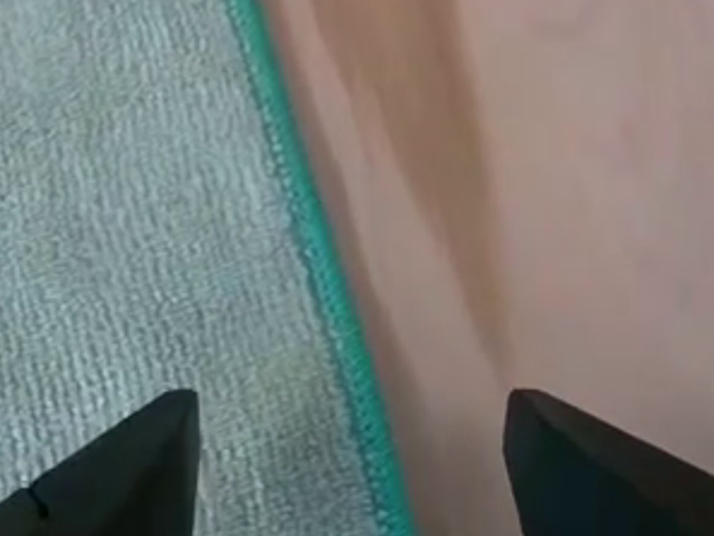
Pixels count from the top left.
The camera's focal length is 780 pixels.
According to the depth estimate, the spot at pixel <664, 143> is 5.7 in from the camera.
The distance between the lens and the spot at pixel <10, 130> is 5.4 in.
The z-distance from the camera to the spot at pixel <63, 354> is 4.9 in.
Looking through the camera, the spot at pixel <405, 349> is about 5.1 in away.
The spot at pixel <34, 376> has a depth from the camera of 4.9 in.
